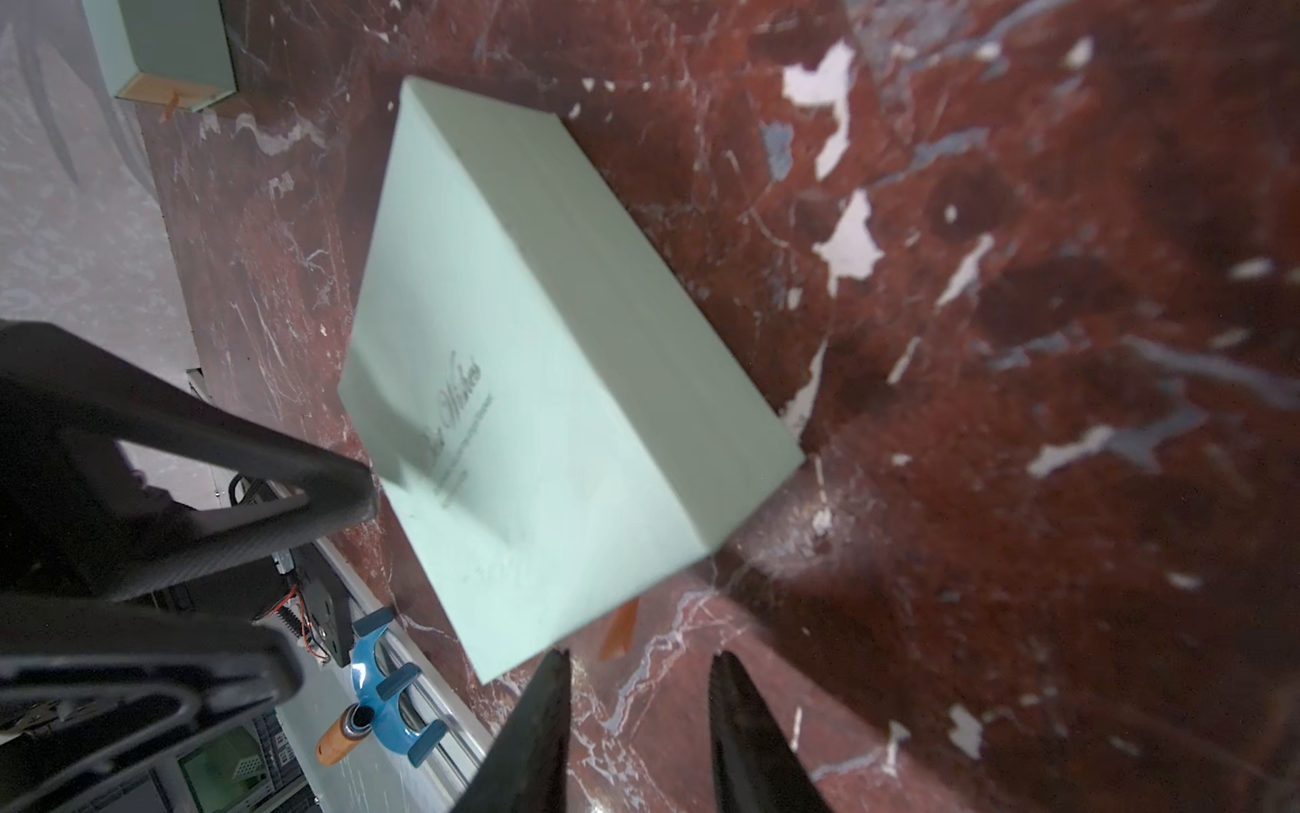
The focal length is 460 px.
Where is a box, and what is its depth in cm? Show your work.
Pixel: (575, 438)
Endpoints: (394, 137), (652, 585)
Span in pixels = √((652 - 394)² + (585 - 137)²) = 517 px
Physical span ≈ 8.7 cm
Depth = focal length · physical span / span in pixels = 460 · 8.7 / 517 = 7.7 cm
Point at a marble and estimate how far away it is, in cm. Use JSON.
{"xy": [968, 210], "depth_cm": 6.5}
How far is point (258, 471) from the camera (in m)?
0.106
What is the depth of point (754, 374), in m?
0.091
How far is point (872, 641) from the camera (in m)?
0.088
